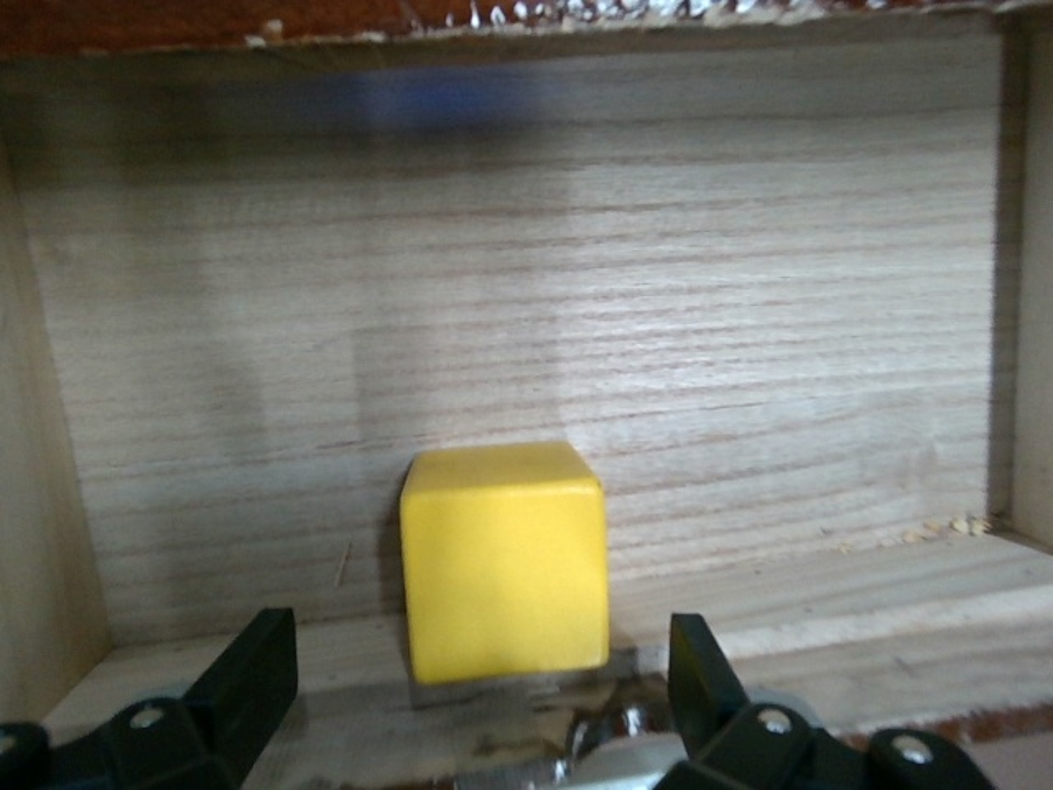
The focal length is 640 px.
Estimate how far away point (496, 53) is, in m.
0.124
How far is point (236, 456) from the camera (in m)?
0.184
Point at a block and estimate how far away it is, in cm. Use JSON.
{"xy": [504, 557], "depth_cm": 14.9}
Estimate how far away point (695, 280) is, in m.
0.195
